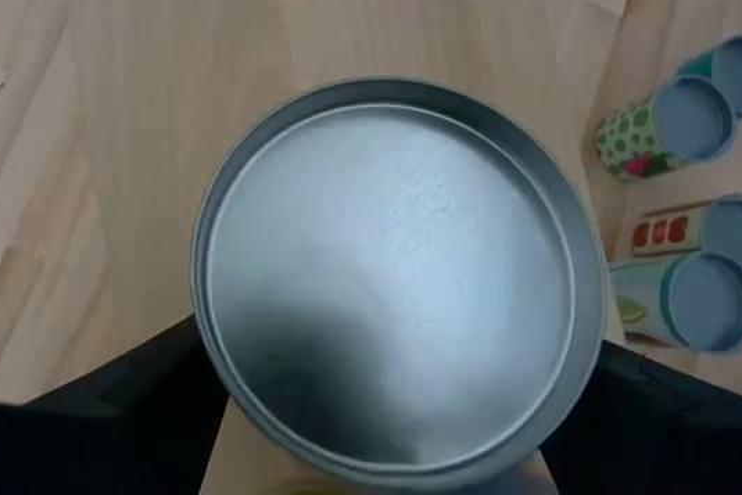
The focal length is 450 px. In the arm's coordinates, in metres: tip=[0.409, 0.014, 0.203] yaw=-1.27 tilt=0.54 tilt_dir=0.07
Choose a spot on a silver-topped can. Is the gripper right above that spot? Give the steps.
Silver-topped can: at (397, 279)
Going straight down, the gripper lands at: (379, 327)
Offset right in the picture ~ -0.004 m
Offset up in the picture ~ 0.008 m
Picture right, in the arm's axes = (cos(yaw), sin(yaw)) = (cos(-1.27), sin(-1.27)) = (0.296, -0.955)
Picture up, in the arm's axes = (-sin(yaw), cos(yaw)) = (0.955, 0.296)
Move = offset right * picture right + offset up * picture up = -0.004 * (0.296, -0.955) + 0.008 * (0.955, 0.296) = (0.006, 0.006) m
Goal = tip + move = (0.409, 0.014) + (0.006, 0.006) = (0.415, 0.020) m
Length of the move = sqrt(0.006**2 + 0.006**2) = 0.008 m
Lined up (within 0.02 m)? 0.008 < 0.02, so yes
